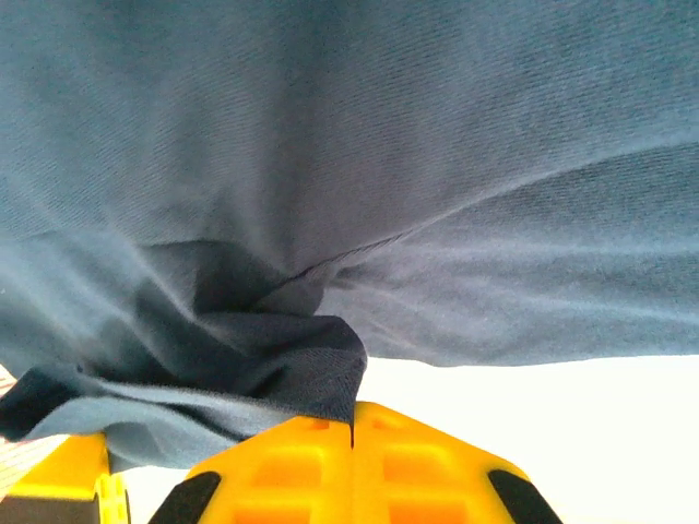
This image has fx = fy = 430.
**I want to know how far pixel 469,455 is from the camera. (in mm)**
66

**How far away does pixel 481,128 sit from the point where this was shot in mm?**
76

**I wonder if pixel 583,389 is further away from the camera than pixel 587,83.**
Yes

